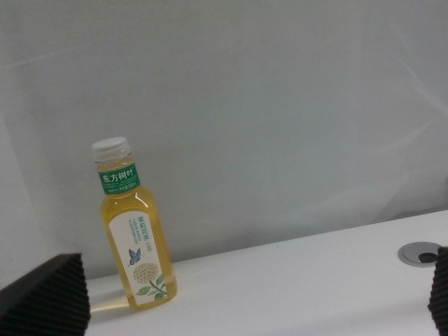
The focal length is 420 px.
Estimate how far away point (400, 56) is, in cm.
58.7
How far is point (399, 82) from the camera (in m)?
0.599
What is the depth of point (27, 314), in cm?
9.2
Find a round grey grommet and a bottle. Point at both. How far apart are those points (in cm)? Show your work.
Round grey grommet: pixel (417, 253), depth ≈ 53.5 cm
Bottle: pixel (129, 210), depth ≈ 48.7 cm
Offset across the image ≈ 35.5 cm
Depth offset = 53.5 − 48.7 = 4.8 cm
Straight-line distance = √(offset across the image² + depth offset²) = √(35.5² + 4.8²) = 35.8 cm
